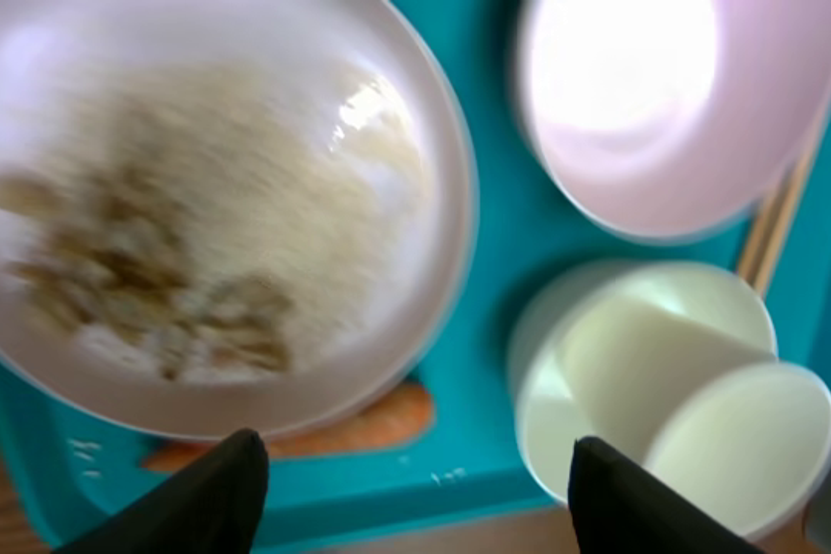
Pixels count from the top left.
If the white bowl at x=676, y=90 were dragged vertically to the bottom of the photo, would the bottom-right quarter contain it?
yes
Starting from the middle of the photo, should the arm slide right or left to touch the white bowl at x=676, y=90?
right
